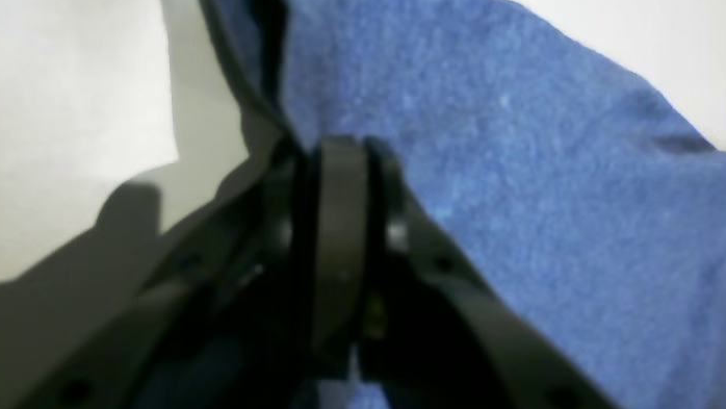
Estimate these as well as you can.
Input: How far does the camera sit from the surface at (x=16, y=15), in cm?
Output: About 10.5 centimeters.
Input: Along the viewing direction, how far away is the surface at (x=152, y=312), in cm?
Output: Approximately 7.4 centimeters.
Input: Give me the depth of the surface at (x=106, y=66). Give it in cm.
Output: Depth: 11.7 centimeters.
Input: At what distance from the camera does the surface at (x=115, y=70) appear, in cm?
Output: 11.8 centimeters.
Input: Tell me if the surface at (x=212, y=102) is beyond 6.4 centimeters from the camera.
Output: yep
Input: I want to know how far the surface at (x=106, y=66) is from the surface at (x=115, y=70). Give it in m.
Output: Approximately 0.002 meters.
